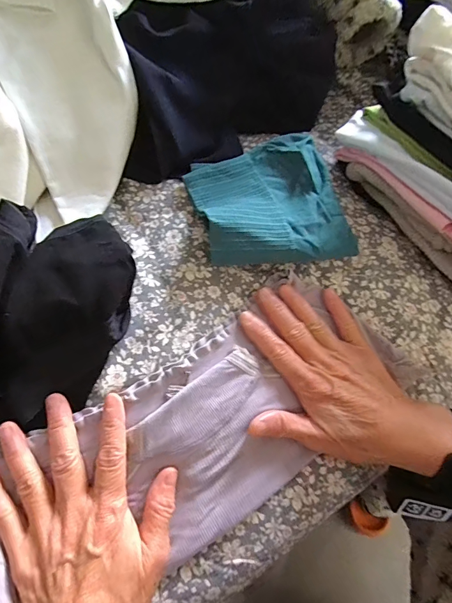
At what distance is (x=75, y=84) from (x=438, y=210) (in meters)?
0.349

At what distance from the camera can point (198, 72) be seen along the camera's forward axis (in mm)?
378

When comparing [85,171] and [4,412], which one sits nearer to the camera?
[4,412]

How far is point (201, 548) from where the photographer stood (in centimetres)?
27.2

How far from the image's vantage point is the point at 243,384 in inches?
11.94

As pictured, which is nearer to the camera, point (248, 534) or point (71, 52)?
point (248, 534)

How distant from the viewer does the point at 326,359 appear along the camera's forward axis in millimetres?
313

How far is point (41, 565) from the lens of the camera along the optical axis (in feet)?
0.786

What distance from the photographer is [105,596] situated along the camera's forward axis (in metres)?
0.232

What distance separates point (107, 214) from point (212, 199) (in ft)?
0.351

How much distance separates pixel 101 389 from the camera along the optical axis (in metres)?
0.292

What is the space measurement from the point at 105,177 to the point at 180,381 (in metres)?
0.218

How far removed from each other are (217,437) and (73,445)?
106mm

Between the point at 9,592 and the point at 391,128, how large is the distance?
0.485 metres

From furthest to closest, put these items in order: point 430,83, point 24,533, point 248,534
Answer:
point 430,83 → point 248,534 → point 24,533

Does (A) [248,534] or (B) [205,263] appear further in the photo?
(B) [205,263]

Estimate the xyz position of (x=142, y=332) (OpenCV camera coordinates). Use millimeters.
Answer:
(-71, 26, 309)

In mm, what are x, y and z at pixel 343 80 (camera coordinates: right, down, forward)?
(154, -291, 484)

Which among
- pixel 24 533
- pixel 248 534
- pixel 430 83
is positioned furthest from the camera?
pixel 430 83

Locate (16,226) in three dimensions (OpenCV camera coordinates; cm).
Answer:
(-16.6, -5.9, 29.1)

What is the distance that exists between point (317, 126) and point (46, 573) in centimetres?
50.2

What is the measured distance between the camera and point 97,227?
31.2 cm

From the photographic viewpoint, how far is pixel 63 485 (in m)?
0.256
